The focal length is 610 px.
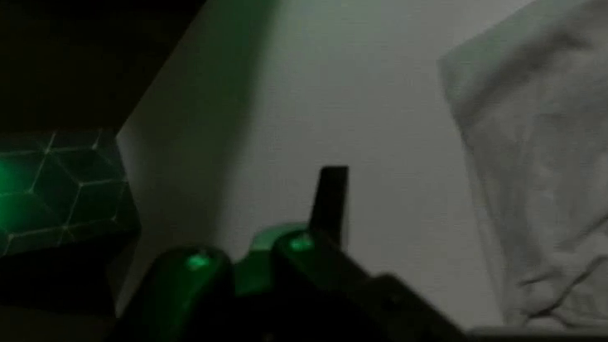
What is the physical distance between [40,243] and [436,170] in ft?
1.26

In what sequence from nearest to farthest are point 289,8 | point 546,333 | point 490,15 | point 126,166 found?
point 546,333 → point 490,15 → point 289,8 → point 126,166

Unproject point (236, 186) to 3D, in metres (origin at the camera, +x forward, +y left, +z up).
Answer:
(0.477, 0.051, -0.012)

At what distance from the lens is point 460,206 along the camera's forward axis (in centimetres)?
31.4

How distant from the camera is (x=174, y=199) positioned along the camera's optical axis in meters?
0.56

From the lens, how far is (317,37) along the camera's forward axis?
0.39m

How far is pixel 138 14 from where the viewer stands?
0.88 meters

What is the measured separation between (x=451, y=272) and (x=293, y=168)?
0.14 m

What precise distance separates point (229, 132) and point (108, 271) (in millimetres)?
285

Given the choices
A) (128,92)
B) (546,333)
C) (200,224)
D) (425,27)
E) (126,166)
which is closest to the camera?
(546,333)

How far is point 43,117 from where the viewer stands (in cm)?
74.5

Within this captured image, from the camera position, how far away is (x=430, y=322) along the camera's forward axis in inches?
3.52

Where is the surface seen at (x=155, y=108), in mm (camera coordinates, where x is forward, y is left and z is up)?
(566, 133, 58)

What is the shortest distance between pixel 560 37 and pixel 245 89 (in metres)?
0.25

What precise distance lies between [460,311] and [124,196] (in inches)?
15.41

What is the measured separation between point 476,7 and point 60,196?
0.43 meters

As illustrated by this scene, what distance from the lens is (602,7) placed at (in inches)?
9.55

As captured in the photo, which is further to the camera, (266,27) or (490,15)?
(266,27)

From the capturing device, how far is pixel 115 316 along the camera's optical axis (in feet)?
2.24

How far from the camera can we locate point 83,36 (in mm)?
830

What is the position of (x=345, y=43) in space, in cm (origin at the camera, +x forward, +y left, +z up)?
(36.6, -2.6, 7.8)

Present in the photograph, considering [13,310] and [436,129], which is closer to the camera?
[436,129]
